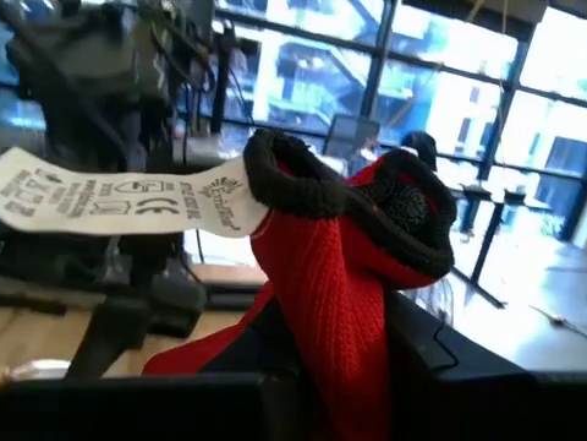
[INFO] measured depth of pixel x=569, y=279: 3516 mm
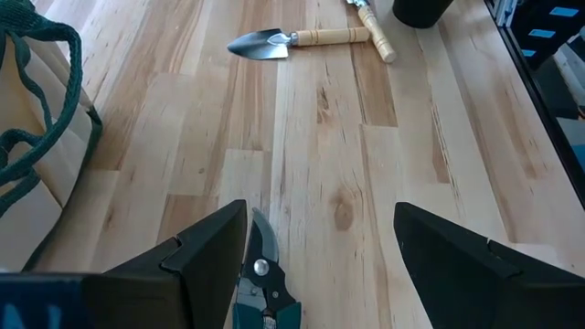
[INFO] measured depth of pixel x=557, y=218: 286 mm
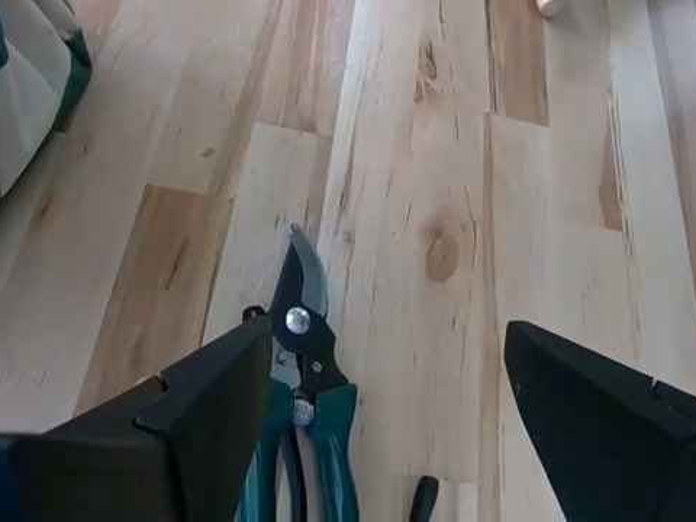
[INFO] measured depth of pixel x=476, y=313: 238 mm
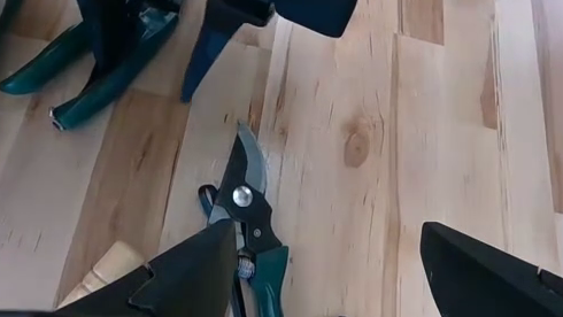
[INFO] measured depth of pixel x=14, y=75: 209 mm
